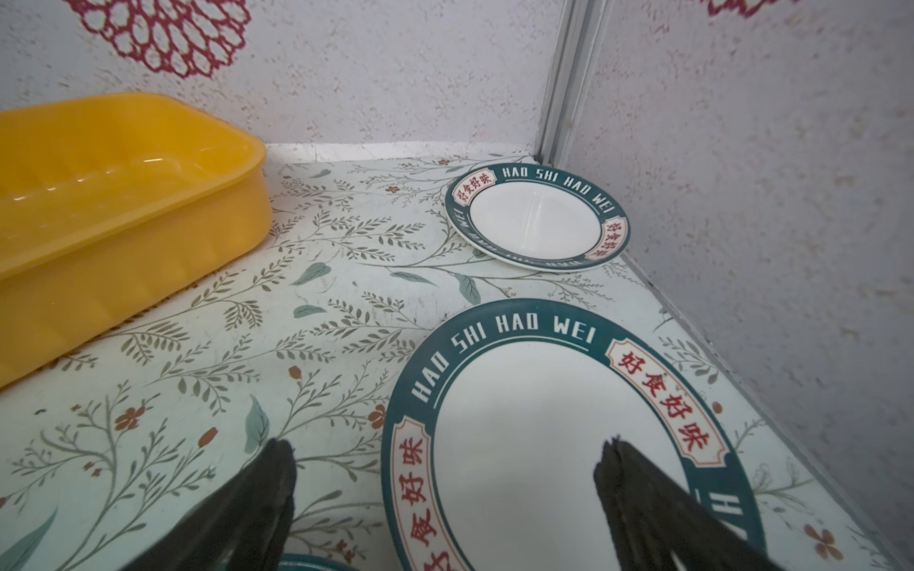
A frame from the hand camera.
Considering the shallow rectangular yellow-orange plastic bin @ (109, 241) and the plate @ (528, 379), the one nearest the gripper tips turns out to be the plate.
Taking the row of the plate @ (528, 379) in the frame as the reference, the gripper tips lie below it.
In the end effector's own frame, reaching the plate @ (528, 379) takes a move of 50 mm to the right, 59 mm down and 93 mm forward.
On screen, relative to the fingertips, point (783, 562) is lower.
